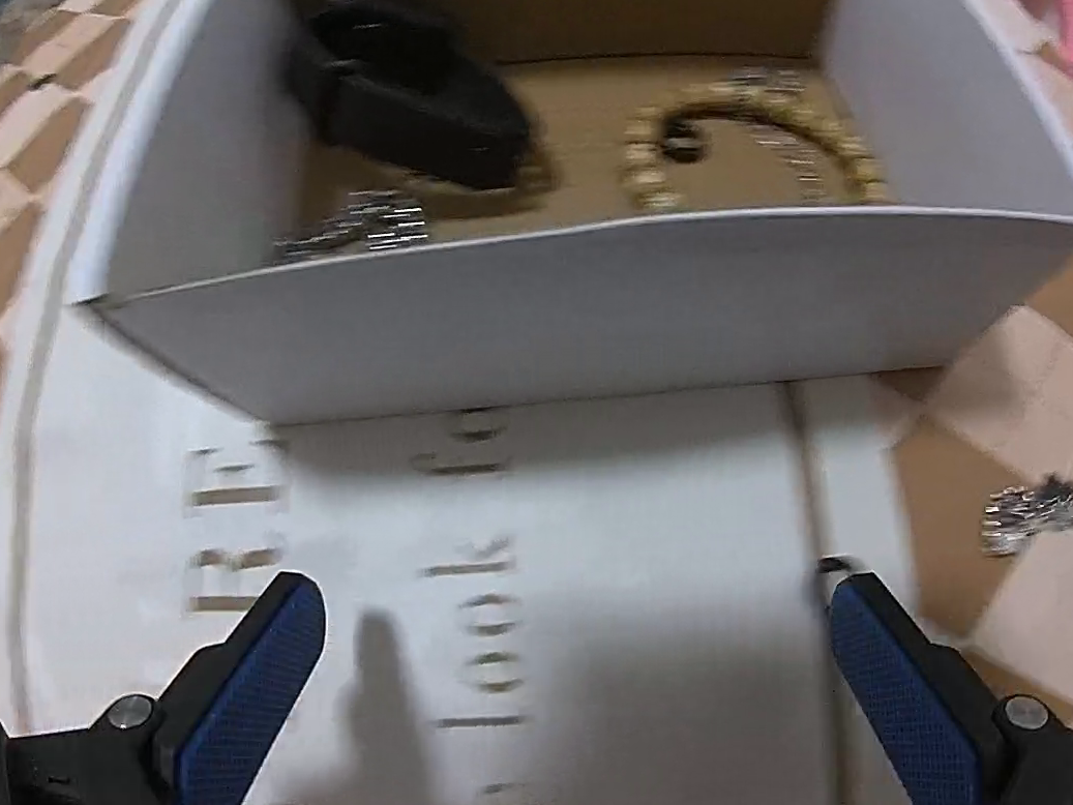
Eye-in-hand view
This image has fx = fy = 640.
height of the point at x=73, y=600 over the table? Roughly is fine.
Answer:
About 0.00 m
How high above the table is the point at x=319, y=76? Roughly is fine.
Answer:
About 0.04 m
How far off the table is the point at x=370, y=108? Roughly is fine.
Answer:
About 0.03 m
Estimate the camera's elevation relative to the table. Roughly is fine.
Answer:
About 0.14 m
